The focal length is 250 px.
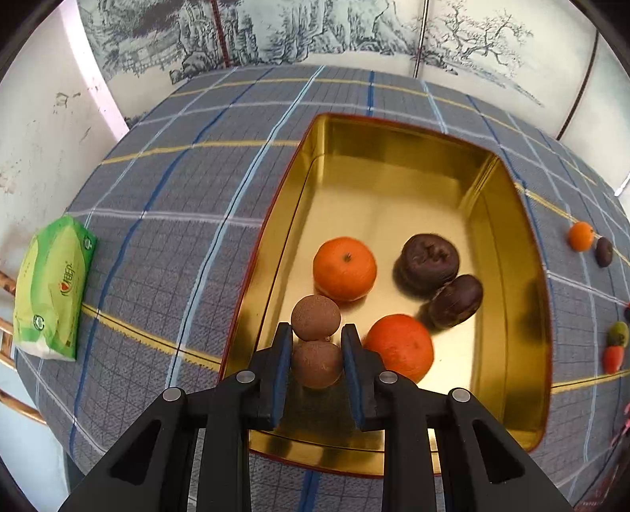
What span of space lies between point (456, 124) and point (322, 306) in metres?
0.339

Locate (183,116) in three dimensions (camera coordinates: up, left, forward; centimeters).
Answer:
(22.9, 21.3, 30.8)

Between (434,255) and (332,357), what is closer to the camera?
(332,357)

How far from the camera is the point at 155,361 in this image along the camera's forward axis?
13.3 centimetres

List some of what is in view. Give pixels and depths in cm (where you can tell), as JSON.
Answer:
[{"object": "green tissue pack", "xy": [52, 292]}, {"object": "open tin", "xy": [509, 220], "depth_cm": 15.1}]

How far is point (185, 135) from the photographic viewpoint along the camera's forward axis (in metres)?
0.272

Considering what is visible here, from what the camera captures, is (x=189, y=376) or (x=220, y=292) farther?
(x=220, y=292)

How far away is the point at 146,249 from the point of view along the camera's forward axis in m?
0.180

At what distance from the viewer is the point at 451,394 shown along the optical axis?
62 mm

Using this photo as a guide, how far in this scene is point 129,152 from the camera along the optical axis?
0.273m

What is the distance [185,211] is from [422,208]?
0.210 metres

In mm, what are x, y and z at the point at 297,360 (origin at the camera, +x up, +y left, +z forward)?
(-49, 8, 108)

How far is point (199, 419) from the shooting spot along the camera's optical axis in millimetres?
59

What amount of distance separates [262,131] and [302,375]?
0.260m

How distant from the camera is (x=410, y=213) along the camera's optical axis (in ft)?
0.623

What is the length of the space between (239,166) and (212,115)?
0.503 feet

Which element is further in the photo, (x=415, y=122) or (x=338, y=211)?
(x=415, y=122)

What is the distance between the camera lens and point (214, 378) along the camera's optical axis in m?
0.131
